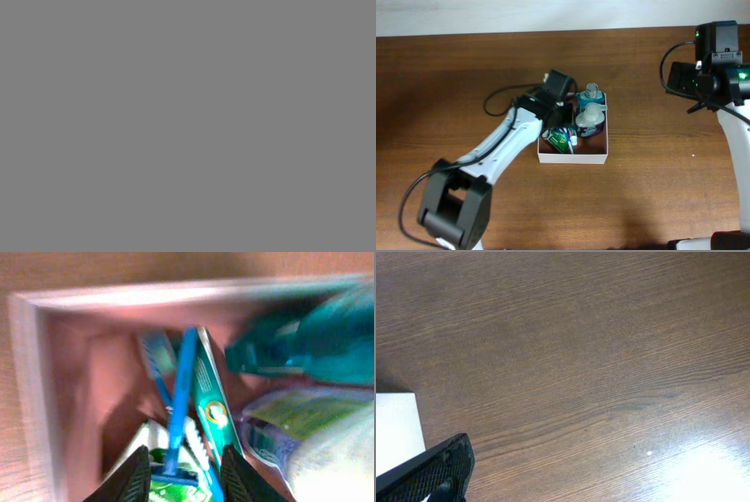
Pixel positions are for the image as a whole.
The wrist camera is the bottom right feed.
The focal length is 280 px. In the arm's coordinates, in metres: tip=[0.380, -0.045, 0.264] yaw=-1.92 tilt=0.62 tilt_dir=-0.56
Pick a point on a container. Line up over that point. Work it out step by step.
Container: at (387, 426)
Where the gripper would land: (575, 410)
Offset right in the image ≈ -0.190 m
Offset up in the image ≈ -0.013 m
Image right, in the arm's axes = (cos(yaw), sin(yaw)) = (cos(-1.92), sin(-1.92)) = (-0.342, -0.940)
Image up, in the arm's axes = (-sin(yaw), cos(yaw)) = (0.940, -0.342)
Move = offset right × image right + offset up × image up = -0.190 × (-0.342, -0.940) + (-0.013) × (0.940, -0.342) = (0.053, 0.183) m
Target = tip + move = (0.380, -0.045) + (0.053, 0.183) = (0.433, 0.138) m
Distance to move = √(0.053² + 0.183²) = 0.191 m
Lined up already (within 0.02 m)? 0.191 ≥ 0.02, so no
